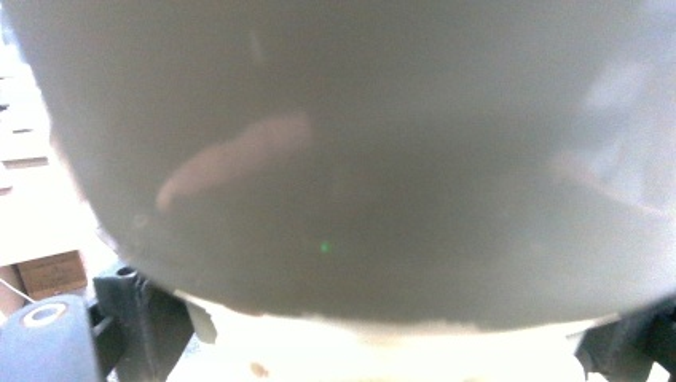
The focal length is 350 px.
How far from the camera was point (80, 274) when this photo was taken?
156.9 centimetres

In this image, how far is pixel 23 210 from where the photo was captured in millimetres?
1118

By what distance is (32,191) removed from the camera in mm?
1115

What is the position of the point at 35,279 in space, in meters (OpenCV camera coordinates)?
(-1.282, 0.374, 1.457)

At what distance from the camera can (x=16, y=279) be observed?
54.47 inches

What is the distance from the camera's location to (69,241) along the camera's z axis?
121.2 cm

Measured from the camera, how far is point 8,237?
3.679ft

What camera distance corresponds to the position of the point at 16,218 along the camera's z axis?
1.12m

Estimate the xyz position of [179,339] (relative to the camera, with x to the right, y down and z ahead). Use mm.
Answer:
(-38, 36, 82)

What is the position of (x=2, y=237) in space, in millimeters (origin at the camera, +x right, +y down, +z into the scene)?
(-1086, 151, 1113)

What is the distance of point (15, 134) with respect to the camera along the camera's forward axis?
1112 mm

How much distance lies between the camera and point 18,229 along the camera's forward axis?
1128mm
